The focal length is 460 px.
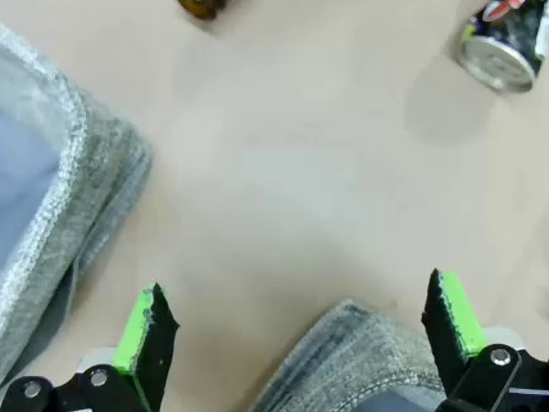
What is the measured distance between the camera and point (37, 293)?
0.17 meters

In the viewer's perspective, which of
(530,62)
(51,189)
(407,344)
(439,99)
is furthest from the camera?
(439,99)

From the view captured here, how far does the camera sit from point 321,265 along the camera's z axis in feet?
0.83

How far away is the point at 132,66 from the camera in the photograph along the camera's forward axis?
248 millimetres

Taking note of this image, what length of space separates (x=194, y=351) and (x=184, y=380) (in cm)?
1.8

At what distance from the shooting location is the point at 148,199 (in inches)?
9.67

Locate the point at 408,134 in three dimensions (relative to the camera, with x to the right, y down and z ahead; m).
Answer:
(0.078, -0.042, 0.264)

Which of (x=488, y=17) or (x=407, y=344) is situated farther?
(x=488, y=17)

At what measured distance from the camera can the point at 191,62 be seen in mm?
251

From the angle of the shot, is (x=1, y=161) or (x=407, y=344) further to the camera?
(x=1, y=161)

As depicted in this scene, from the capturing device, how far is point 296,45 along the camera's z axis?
258mm

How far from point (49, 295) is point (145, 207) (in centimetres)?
7.3

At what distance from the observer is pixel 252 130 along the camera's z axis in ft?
0.83

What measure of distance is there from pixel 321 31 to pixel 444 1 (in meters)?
0.09

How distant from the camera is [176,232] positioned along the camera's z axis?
0.25 m

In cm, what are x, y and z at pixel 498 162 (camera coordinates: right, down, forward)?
(14.1, -2.6, 27.0)

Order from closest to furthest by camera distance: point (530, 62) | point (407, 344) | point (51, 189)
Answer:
point (51, 189)
point (407, 344)
point (530, 62)

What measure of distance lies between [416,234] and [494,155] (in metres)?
0.07

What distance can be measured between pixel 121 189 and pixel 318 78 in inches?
4.93

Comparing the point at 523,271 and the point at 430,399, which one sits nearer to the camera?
the point at 430,399

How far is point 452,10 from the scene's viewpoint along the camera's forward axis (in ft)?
0.89

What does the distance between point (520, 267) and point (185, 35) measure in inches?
9.84

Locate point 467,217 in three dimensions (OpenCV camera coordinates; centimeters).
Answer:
(11.6, 0.8, 26.6)
